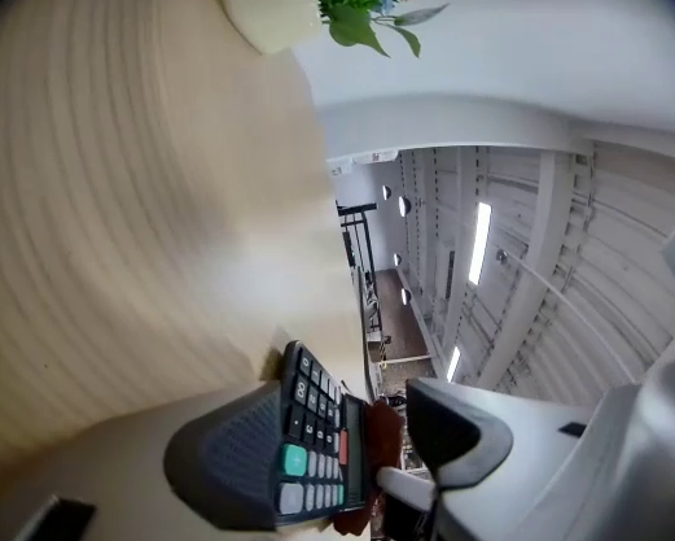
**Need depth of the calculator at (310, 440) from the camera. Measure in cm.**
11.8 centimetres

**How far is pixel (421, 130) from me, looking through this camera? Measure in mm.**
938 millimetres

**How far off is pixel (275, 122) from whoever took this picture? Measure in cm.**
19.3 centimetres

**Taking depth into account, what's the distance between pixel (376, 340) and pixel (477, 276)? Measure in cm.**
223.3 centimetres

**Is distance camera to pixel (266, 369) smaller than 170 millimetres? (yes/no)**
yes

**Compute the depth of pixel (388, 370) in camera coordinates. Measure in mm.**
4389 millimetres

